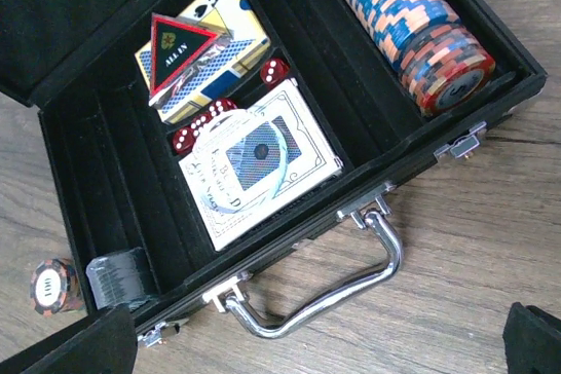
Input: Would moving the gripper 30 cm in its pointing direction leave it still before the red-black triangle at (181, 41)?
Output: no
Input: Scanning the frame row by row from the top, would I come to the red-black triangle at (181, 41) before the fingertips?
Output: yes
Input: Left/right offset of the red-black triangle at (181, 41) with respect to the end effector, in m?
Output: 0.090 m to the left
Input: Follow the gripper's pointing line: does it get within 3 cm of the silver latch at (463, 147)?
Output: no
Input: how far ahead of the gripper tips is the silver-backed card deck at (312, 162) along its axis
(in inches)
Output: 5.2 in
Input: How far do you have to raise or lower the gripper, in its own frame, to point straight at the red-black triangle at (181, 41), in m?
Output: 0.047 m up
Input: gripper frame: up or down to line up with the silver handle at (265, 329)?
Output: down
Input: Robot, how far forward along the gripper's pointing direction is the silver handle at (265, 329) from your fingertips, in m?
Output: 0.099 m
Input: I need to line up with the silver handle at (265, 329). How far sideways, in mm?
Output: 30 mm to the left
